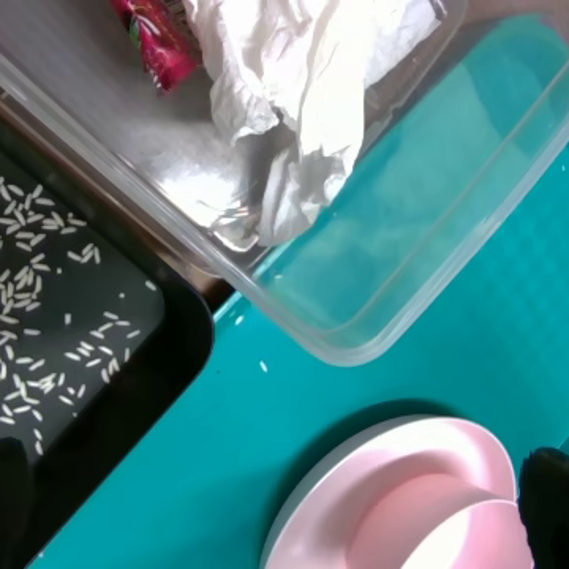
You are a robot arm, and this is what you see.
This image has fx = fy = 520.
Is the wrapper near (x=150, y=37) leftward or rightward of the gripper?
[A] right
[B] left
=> [B] left
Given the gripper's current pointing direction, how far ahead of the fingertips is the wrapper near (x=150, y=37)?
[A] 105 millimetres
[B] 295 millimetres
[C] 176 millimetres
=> [A] 105 millimetres
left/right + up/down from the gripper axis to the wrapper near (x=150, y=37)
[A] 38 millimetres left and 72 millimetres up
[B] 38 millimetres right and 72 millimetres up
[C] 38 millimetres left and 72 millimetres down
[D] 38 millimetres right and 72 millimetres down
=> [A] 38 millimetres left and 72 millimetres up
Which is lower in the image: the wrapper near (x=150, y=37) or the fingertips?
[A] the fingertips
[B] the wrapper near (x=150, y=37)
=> [A] the fingertips
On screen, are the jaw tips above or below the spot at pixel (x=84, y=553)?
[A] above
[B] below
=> [A] above
